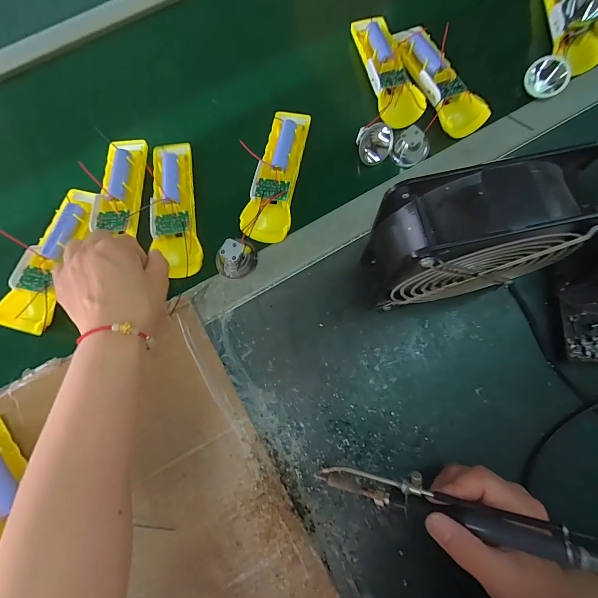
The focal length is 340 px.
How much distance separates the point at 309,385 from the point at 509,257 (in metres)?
0.200

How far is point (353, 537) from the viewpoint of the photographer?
0.291 meters

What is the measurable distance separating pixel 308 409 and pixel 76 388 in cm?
18.9

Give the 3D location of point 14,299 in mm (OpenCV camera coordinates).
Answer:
(-285, 1, 343)

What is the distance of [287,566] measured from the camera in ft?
0.923

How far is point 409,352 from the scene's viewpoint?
33.2cm

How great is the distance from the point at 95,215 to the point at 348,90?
1.121 ft

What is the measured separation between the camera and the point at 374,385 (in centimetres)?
32.6

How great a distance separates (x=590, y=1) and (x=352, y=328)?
1.260 ft

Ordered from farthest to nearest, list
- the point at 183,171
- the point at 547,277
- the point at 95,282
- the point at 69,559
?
the point at 183,171 > the point at 547,277 > the point at 95,282 > the point at 69,559

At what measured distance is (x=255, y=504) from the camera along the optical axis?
11.65 inches

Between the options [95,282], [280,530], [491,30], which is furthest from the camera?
[491,30]

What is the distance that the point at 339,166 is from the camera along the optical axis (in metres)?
0.441

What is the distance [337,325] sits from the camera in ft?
1.116

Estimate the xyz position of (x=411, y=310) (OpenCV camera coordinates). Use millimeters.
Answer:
(111, 11, 338)

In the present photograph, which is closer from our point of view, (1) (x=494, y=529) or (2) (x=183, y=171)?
(1) (x=494, y=529)

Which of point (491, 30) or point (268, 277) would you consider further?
point (491, 30)

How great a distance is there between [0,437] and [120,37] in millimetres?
535

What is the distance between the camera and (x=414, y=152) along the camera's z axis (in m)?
0.369

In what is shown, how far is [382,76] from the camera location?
0.372 m

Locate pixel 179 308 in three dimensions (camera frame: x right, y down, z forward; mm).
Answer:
(-119, 9, 341)

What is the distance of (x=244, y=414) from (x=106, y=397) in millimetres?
125

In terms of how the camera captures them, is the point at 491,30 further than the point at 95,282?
Yes
